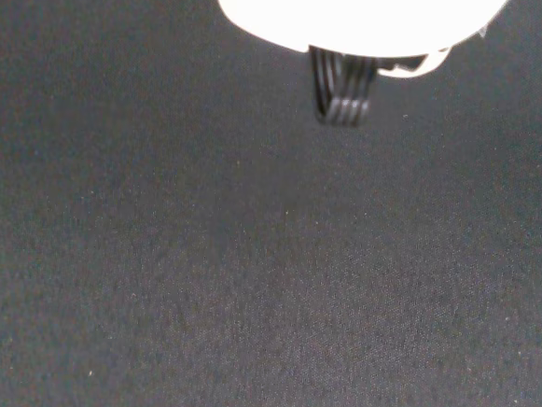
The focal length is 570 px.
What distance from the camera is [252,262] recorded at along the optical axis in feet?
0.747

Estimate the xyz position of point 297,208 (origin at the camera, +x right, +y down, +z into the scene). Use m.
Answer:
(0.010, 0.002, 0.225)

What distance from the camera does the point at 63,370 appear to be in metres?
0.236

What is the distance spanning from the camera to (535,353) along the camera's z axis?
8.72 inches

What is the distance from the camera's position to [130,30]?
0.227m

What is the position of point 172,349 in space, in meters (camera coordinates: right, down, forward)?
(-0.040, 0.059, 0.232)

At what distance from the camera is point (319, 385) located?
0.228m

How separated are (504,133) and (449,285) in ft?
0.204

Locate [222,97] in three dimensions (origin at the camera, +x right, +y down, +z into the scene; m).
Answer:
(-0.019, -0.042, 0.225)

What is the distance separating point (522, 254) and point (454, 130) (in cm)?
5.5

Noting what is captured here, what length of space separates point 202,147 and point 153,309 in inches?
2.68

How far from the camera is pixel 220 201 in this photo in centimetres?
22.8

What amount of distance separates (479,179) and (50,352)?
0.184 metres

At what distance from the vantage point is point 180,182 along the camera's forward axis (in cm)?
22.8

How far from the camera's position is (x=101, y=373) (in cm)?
23.4

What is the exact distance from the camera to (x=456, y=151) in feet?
0.720

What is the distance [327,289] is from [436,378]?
0.055 meters

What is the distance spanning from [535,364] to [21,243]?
0.209m
